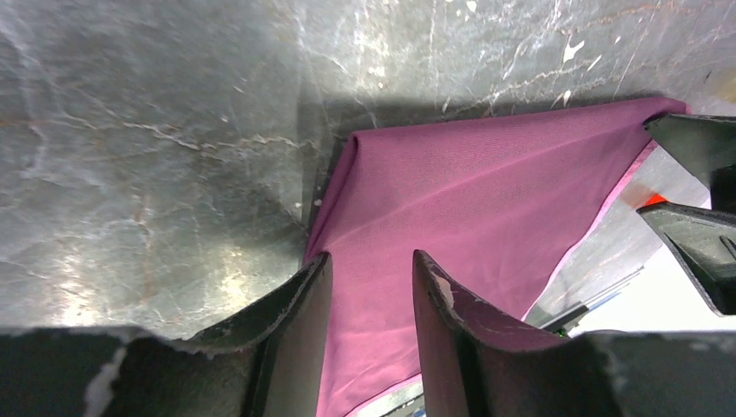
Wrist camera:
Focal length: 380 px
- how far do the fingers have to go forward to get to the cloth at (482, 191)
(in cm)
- 4.1 centimetres
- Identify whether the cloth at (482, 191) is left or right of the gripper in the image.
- right
